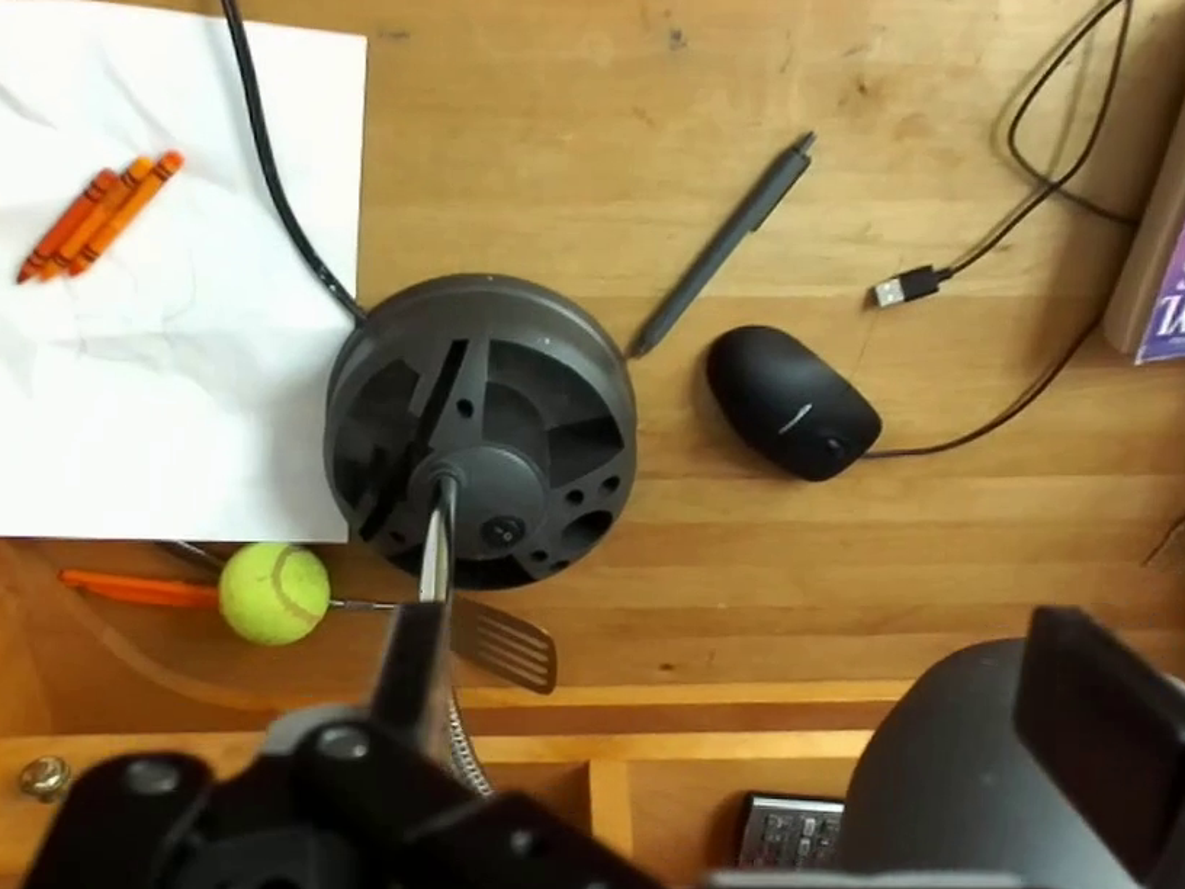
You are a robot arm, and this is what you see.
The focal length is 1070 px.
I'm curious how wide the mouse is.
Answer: 5.9 cm
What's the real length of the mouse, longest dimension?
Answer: 10.3 cm
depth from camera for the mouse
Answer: 56.5 cm
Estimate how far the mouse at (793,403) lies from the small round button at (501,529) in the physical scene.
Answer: 17.1 cm
